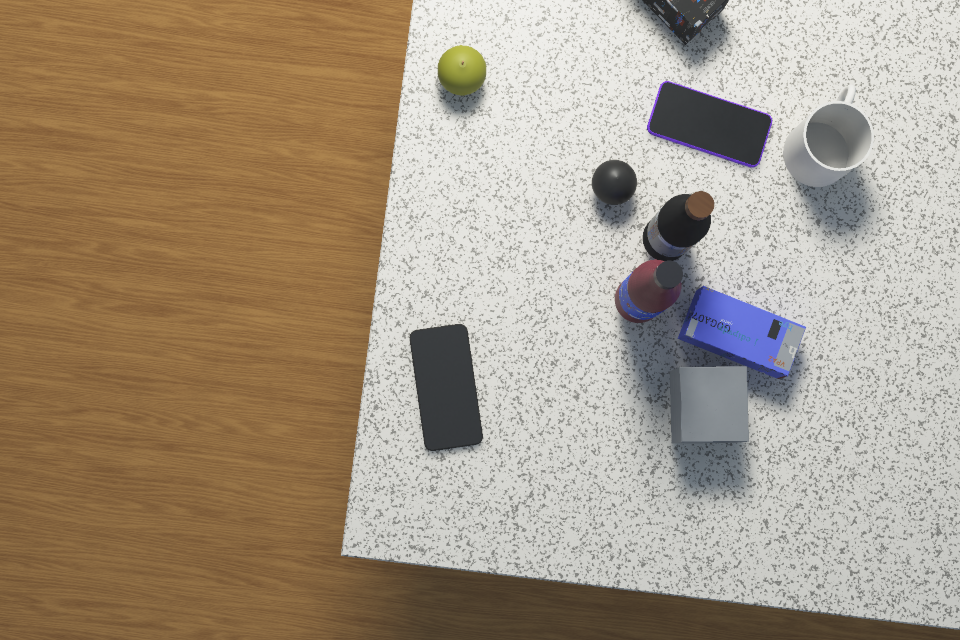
[request] quick check: pixel 214,533 or the bottle at 678,225 closer to cam? Answer in a sentence.
[reply] Of pixel 214,533 and the bottle at 678,225, the shallower in depth is the bottle at 678,225.
[request] What distance is pixel 741,140 from the camera at? Tell me briefly.
[reply] The depth of pixel 741,140 is 1.84 m.
[request] Which one is less deep in the scene, the box at 709,405 or pixel 202,350? Answer in a sentence.
[reply] In this photo, of the box at 709,405 and pixel 202,350, the one closer to the camera is the box at 709,405.
[request] Is pixel 239,589 set back farther from the camera than the phone at 709,124? (Y/N)
[reply] Y
[request] Depth reading at pixel 397,56? Tell me briefly.
[reply] Along the camera's viewing axis, pixel 397,56 is 2.54 m out.
[request] In this image, is pixel 387,93 over 4 m away from the camera? (Y/N)
[reply] N
[request] Estimate, in the real 3D scene, the distance from the phone at 709,124 to pixel 741,140. Answer in a sentence.
[reply] The 3D distance between the phone at 709,124 and pixel 741,140 comes to 0.05 m.
[request] Say how far the bottle at 678,225 is from the box at 709,405. Answer in a sentence.
[reply] The bottle at 678,225 and the box at 709,405 sit about 0.23 m from each other.
